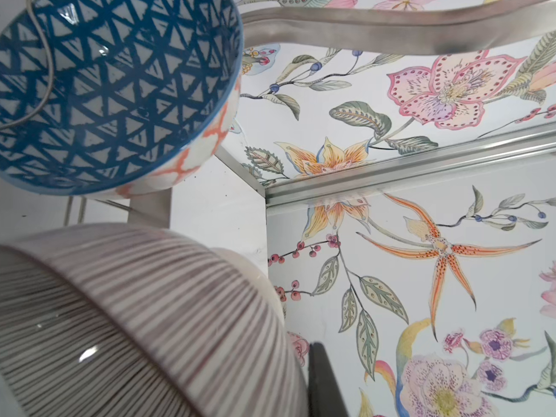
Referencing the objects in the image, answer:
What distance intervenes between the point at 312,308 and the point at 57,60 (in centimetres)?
45.1

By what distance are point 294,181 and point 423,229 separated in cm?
23.7

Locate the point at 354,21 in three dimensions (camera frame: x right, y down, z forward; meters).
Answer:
(0.042, -0.096, 0.151)

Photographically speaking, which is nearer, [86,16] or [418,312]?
[86,16]

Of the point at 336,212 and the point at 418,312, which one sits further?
the point at 336,212

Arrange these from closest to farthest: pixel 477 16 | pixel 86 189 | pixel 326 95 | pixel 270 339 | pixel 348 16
pixel 270 339, pixel 86 189, pixel 477 16, pixel 348 16, pixel 326 95

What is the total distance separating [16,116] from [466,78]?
1.383 feet

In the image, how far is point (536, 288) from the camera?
38.9 cm

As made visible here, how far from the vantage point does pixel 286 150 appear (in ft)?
1.529

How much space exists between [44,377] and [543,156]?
60.8 cm

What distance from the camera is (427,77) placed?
1.096 ft

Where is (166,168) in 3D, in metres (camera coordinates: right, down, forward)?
(-0.041, -0.014, 0.107)

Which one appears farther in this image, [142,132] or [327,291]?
[327,291]

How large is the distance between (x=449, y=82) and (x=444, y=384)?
0.382 meters

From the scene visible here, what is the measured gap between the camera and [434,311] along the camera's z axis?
0.426 m

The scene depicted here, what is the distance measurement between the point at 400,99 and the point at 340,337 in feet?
1.148

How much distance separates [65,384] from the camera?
0.366 feet

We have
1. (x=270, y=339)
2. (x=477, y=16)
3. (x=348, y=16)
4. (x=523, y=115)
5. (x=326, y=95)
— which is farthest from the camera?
(x=523, y=115)

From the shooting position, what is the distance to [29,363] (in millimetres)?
106

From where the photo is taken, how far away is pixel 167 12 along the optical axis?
14.9 centimetres

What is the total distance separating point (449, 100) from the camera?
0.366 metres

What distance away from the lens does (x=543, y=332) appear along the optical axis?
1.226 feet

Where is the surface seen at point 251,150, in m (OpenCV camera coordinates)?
(-0.042, -0.088, 0.456)
